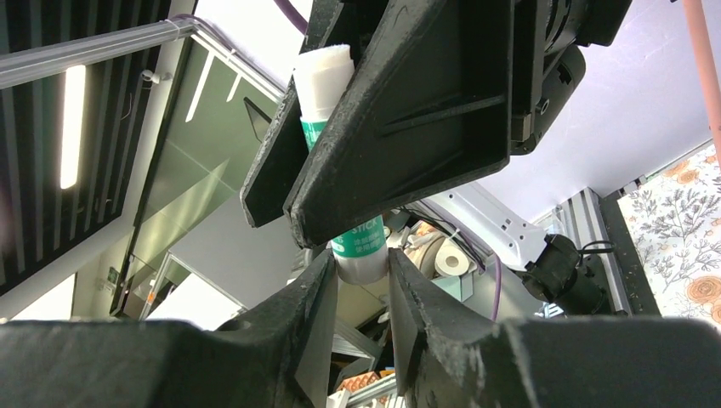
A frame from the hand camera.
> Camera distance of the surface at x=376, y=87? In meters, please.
around 0.10 m
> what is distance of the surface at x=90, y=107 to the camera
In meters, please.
around 2.48 m
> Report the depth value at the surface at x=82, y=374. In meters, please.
around 0.03 m
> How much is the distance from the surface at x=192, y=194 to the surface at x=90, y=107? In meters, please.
around 1.28 m
